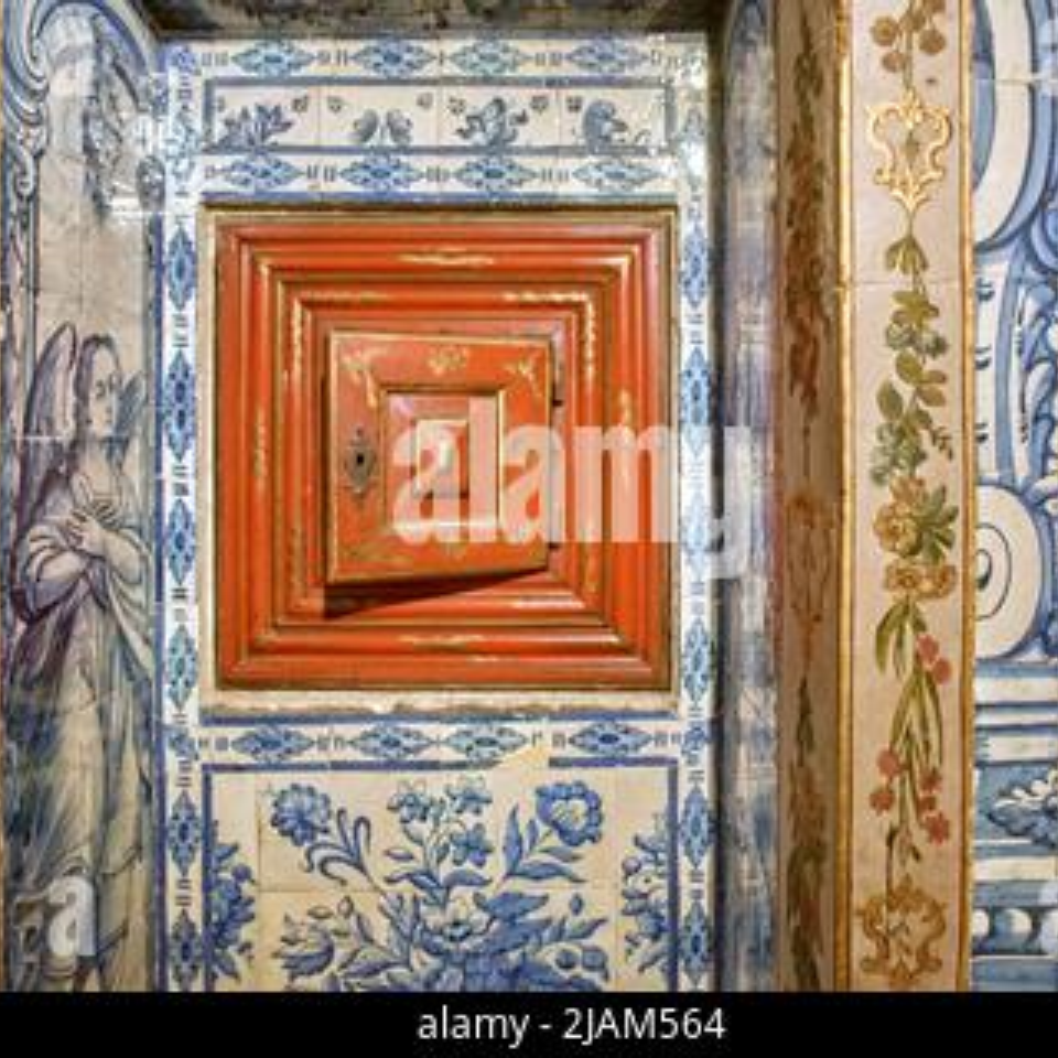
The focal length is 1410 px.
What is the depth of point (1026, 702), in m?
1.34
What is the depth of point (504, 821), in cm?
191.4
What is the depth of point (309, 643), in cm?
191.1
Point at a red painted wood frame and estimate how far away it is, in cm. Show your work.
Pixel: (302, 444)
Edge pixels: (421, 686), (454, 213)
Size in pixels = √((454 − 421)² + (686 − 213)²) = 474 px
Physical size ≈ 64.0 cm
Distance = focal length × physical size / size in pixels = 1410 × 64.0 / 474 = 190.4 cm
